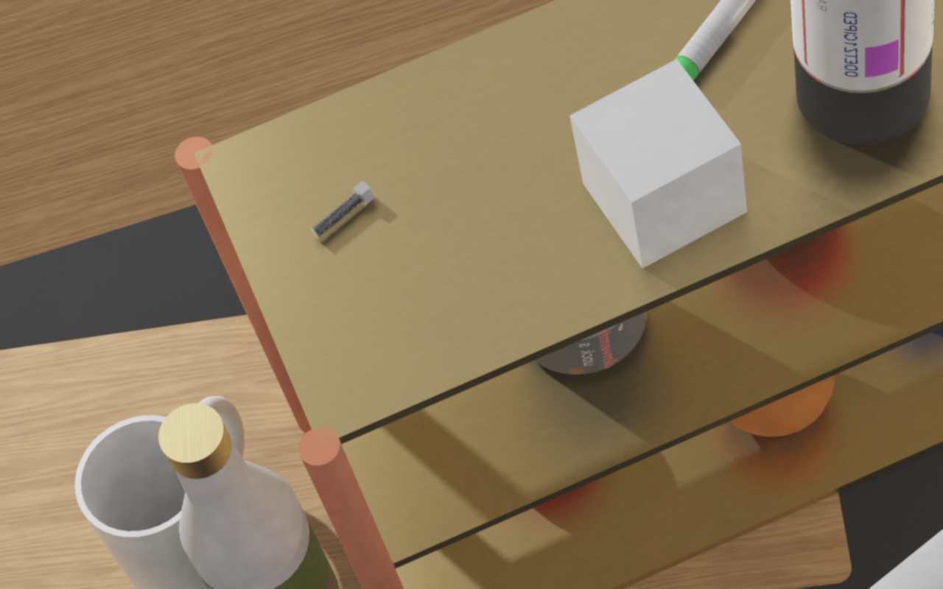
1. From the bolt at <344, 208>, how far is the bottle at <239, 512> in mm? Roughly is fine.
156
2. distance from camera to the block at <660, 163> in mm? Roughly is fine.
975
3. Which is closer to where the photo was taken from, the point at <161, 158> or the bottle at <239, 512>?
bottle at <239, 512>
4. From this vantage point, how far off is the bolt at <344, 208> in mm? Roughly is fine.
1044
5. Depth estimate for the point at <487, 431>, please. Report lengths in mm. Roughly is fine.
1132
